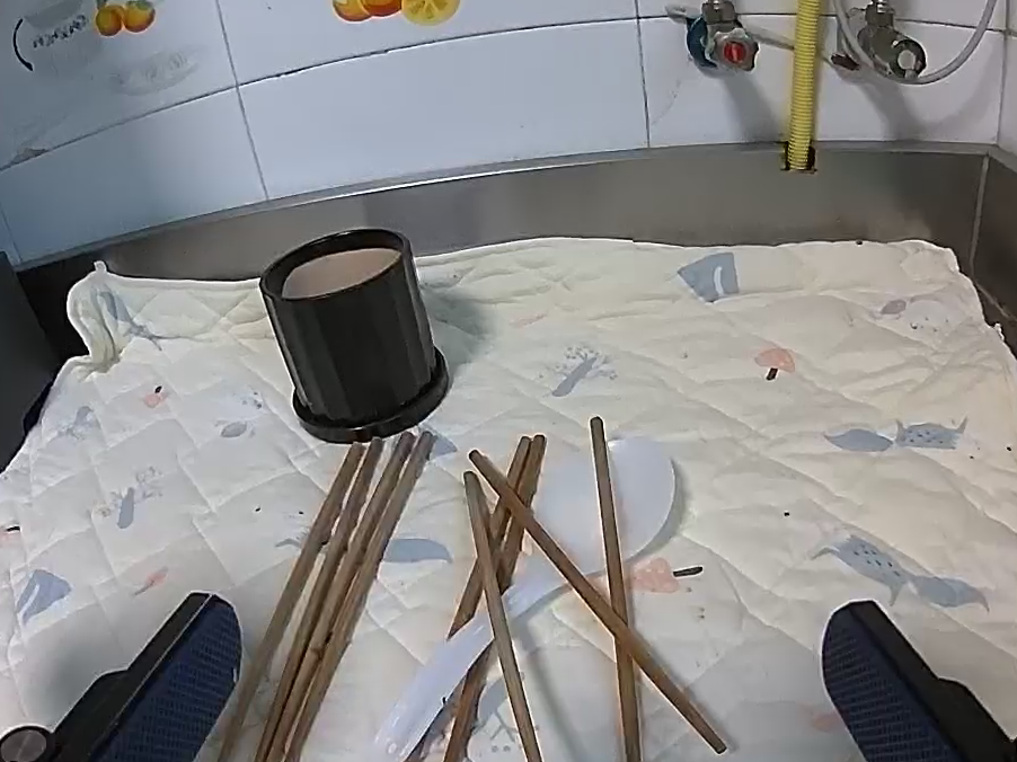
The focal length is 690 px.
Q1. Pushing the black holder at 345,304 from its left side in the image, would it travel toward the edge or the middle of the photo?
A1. the middle

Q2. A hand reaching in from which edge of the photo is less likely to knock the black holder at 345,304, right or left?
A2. right

